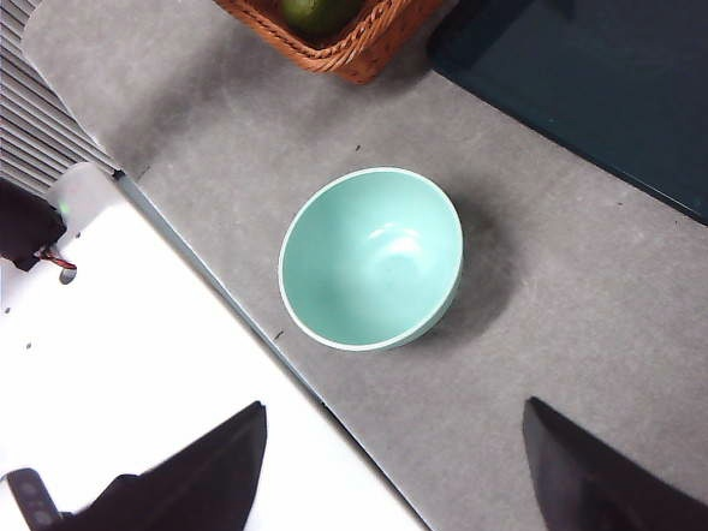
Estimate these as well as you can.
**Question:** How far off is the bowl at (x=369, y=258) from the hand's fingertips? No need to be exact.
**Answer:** 265 mm

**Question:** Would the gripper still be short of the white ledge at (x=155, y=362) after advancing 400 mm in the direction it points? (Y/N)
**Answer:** N

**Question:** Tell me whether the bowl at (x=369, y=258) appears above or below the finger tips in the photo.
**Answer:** above

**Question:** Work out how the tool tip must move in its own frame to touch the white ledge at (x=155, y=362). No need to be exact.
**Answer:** left 186 mm, then down 136 mm, then forward 269 mm

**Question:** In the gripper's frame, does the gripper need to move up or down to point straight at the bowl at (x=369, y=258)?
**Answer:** down

